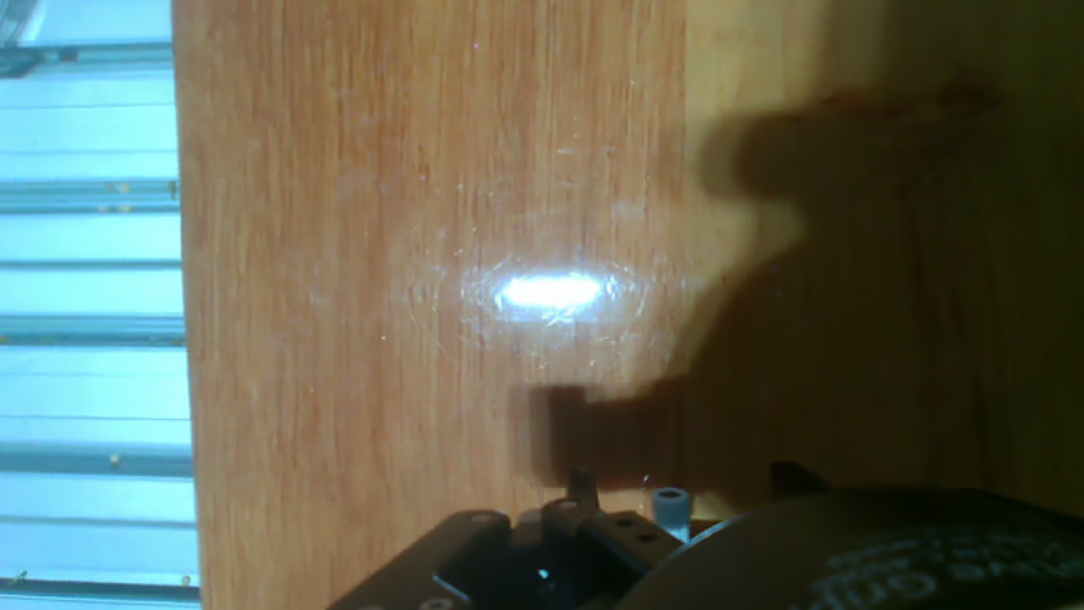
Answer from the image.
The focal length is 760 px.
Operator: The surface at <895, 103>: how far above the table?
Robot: It's 0.0 cm up.
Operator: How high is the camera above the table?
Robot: The camera is at 24.2 cm.
